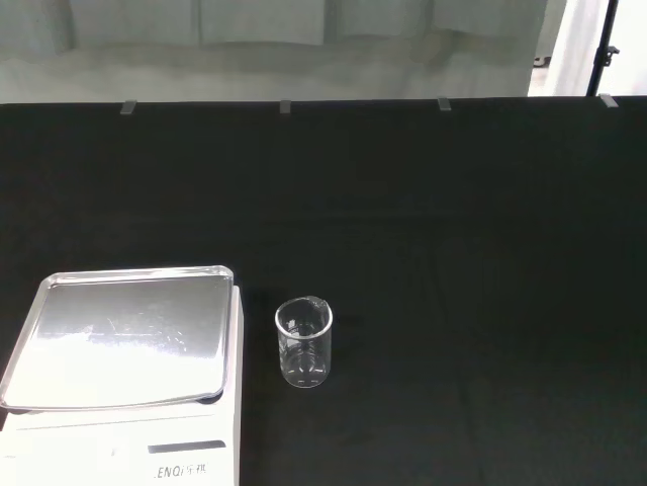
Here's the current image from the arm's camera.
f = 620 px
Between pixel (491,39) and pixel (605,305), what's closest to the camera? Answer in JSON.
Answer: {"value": "pixel (605,305)"}
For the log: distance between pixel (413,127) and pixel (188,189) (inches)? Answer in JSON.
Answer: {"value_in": 14.7}
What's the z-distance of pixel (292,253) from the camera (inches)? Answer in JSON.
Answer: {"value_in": 29.6}
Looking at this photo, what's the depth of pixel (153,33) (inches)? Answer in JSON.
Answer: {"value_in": 42.9}
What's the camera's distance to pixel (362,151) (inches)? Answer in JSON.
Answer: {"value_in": 36.6}
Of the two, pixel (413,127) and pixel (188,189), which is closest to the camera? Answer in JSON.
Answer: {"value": "pixel (188,189)"}
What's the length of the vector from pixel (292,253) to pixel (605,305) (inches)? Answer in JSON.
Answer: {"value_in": 14.1}
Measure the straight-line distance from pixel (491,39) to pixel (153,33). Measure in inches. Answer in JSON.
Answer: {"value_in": 23.9}
